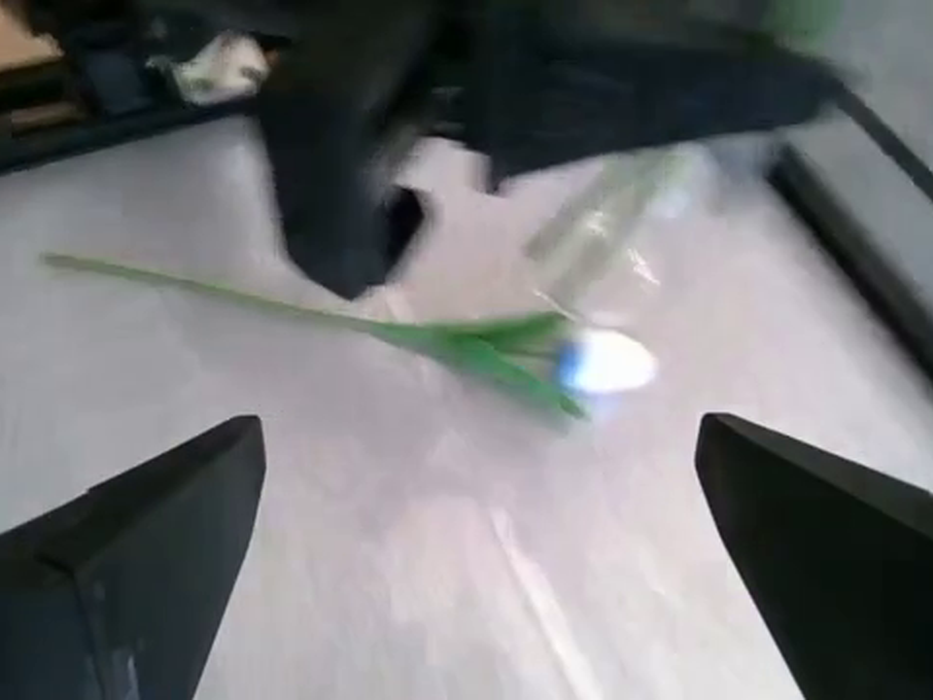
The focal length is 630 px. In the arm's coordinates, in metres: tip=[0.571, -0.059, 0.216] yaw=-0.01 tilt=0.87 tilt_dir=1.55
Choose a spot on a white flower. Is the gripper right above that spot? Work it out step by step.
White flower: pixel (455, 339)
Spot straight below the gripper: (431, 606)
Error right in the image ~ 0.016 m
Error up in the image ~ 0.138 m
Image right, in the arm's axes = (cos(yaw), sin(yaw)) = (cos(-0.01), sin(-0.01)) = (1.000, -0.010)
Image up, in the arm's axes = (-sin(yaw), cos(yaw)) = (0.010, 1.000)
Move = error right * image right + error up * image up = 0.016 * (1.000, -0.010) + 0.138 * (0.010, 1.000) = (0.017, 0.138) m
Target = tip + move = (0.571, -0.059) + (0.017, 0.138) = (0.588, 0.079) m
Length of the move = sqrt(0.017**2 + 0.138**2) = 0.139 m
Lined up (within 0.02 m)? 0.139 >= 0.02, so no
